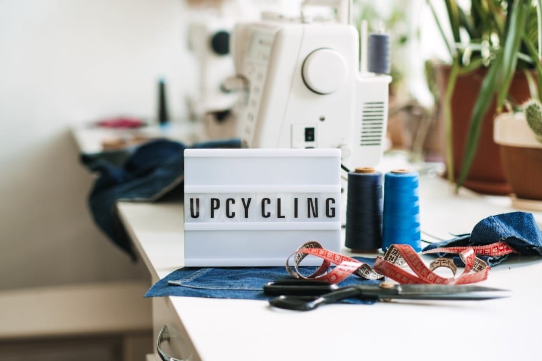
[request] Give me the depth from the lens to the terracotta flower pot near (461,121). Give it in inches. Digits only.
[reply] 74.5
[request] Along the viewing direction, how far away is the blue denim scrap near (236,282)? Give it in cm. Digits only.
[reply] 126.8
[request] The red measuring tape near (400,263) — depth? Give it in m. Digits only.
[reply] 1.334
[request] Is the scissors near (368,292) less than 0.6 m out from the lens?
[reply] no
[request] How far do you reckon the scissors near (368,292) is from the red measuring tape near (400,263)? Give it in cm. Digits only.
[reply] 13.5
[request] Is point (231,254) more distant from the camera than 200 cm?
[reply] no
